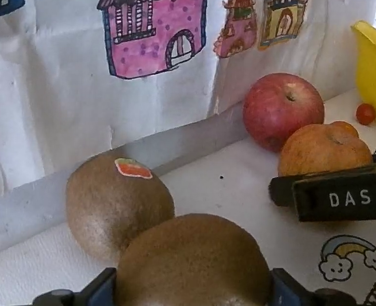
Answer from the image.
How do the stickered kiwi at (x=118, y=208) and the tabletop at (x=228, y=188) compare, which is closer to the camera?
stickered kiwi

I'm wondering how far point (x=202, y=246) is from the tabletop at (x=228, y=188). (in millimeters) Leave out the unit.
121

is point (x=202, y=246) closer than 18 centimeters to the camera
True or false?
True

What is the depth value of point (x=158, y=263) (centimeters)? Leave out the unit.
12.2

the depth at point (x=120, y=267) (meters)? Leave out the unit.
0.130

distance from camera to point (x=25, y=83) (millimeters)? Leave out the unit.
150

